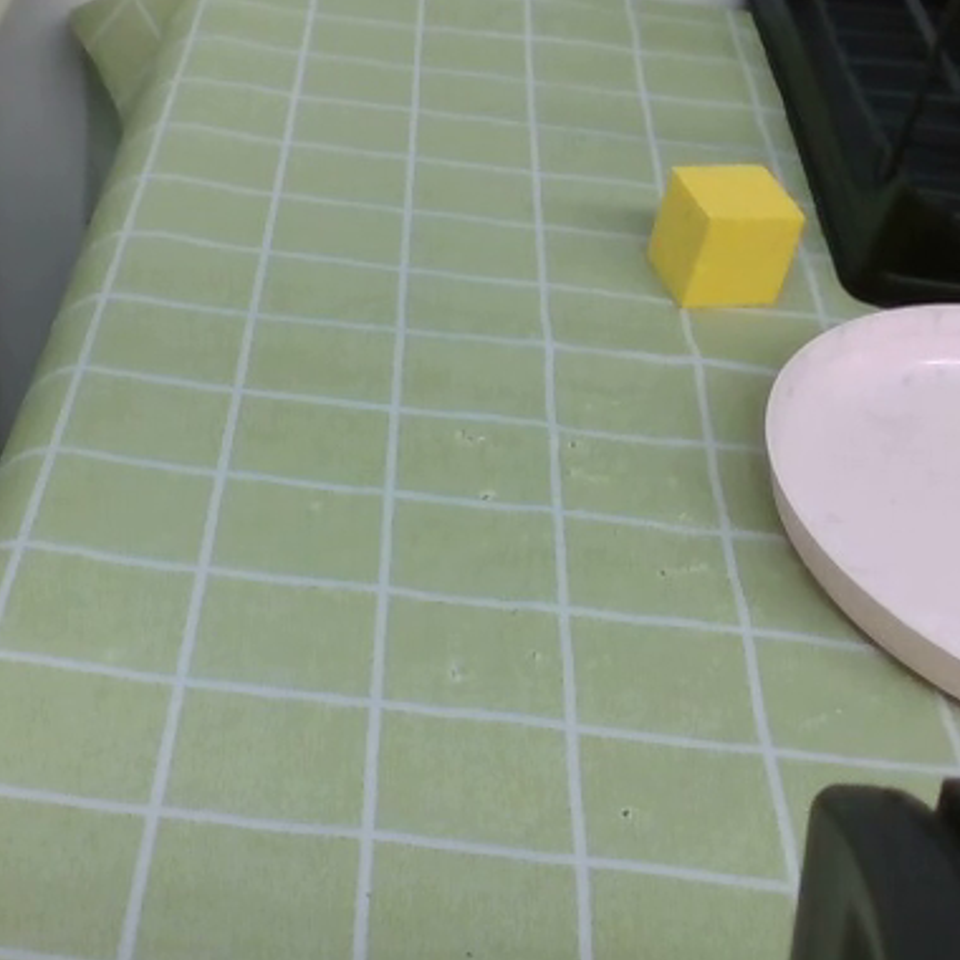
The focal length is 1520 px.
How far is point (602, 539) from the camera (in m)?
0.440
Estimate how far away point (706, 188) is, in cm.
53.8
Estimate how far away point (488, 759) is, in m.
0.373
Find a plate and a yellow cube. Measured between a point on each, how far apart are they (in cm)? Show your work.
Plate: pixel (958, 445), depth: about 48.8 cm
Yellow cube: pixel (728, 226), depth: about 52.4 cm
Difference in the image plane: about 10.0 cm
Depth difference = 52.4 - 48.8 = 3.6 cm
Distance = sqrt(difference in the image plane^2 + depth difference^2) = sqrt(10.0^2 + 3.6^2) = 10.6 cm
